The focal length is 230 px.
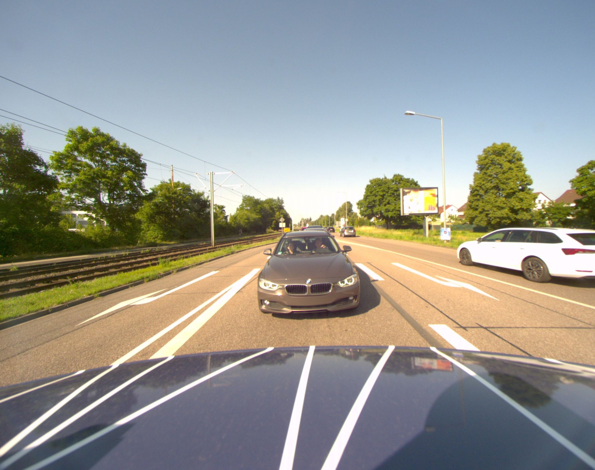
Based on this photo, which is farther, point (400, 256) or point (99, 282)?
point (400, 256)

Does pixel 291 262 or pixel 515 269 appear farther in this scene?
pixel 515 269

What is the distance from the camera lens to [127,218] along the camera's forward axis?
26.4 meters

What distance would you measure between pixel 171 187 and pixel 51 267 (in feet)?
73.6

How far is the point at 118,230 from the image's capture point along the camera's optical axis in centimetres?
2637

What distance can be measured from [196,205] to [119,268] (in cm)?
2780

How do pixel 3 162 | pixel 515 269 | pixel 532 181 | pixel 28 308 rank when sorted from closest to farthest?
pixel 28 308 < pixel 515 269 < pixel 3 162 < pixel 532 181

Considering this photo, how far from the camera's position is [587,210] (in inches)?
1161

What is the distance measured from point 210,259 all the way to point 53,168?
19536 mm

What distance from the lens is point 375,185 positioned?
5833cm

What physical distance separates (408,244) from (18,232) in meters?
28.9

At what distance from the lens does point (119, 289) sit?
7.25 metres

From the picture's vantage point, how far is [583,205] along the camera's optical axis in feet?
80.4

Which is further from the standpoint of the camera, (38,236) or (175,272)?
(38,236)

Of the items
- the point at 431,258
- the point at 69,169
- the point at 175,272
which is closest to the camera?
the point at 175,272

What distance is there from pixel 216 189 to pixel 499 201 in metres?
40.4

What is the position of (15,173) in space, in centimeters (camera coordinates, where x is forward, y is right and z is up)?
(1668, -1838, 408)

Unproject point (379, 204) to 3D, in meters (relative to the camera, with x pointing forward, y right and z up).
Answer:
(62.68, 22.80, 8.45)

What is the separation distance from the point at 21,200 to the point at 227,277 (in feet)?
64.5

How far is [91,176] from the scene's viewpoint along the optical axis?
870 inches

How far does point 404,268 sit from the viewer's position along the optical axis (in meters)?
8.86

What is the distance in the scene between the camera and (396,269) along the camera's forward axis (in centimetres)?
862

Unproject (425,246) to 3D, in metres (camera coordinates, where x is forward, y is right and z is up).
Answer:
(17.82, 10.16, -0.88)
